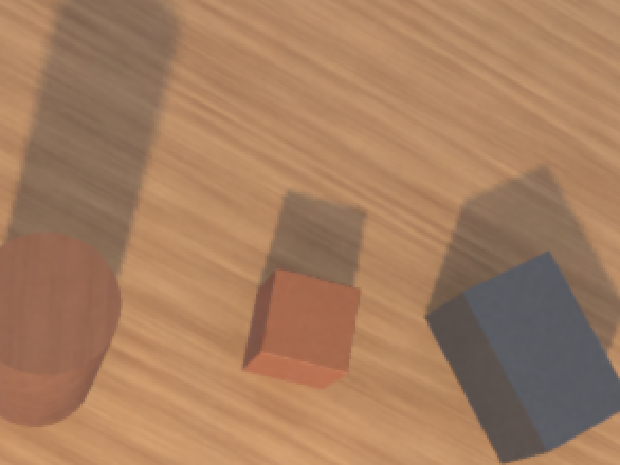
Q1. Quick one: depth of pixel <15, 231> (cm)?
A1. 34.2

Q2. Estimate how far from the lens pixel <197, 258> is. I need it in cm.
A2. 35.6

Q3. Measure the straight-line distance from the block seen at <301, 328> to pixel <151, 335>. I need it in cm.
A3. 5.2

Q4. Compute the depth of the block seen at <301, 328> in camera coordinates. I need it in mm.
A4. 328

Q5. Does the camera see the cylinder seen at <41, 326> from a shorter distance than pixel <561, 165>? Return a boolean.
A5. true

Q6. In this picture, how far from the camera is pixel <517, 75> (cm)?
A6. 41.6

